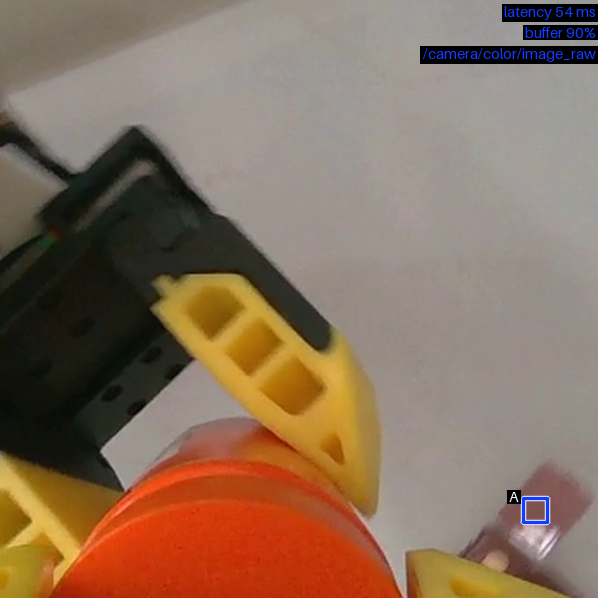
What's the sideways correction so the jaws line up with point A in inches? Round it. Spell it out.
Right: six inches.
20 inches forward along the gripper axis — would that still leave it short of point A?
No.
